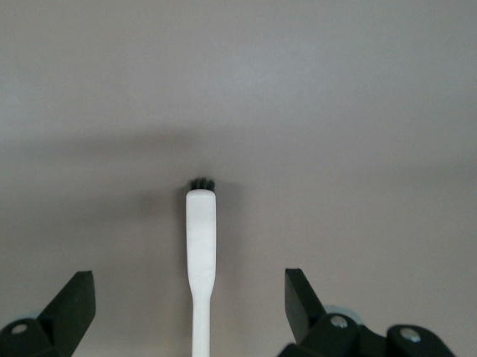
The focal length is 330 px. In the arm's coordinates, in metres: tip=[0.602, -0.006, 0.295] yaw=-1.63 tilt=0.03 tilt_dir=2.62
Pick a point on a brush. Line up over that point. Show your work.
Brush: pixel (201, 197)
Spot straight below the gripper: (204, 170)
Error right in the image ≈ -0.003 m
Error up in the image ≈ -0.025 m
Image right, in the arm's axes = (cos(yaw), sin(yaw)) = (cos(-1.63), sin(-1.63)) = (-0.059, -0.998)
Image up, in the arm's axes = (-sin(yaw), cos(yaw)) = (0.998, -0.059)
Move = error right × image right + error up × image up = -0.003 × (-0.059, -0.998) + (-0.025) × (0.998, -0.059) = (-0.025, 0.004) m
Target = tip + move = (0.602, -0.006) + (-0.025, 0.004) = (0.577, -0.002) m
Distance to move = √((-0.025)² + 0.004²) = 0.025 m
Lined up before the move (within 0.02 m)? 0.025 ≥ 0.02, so no
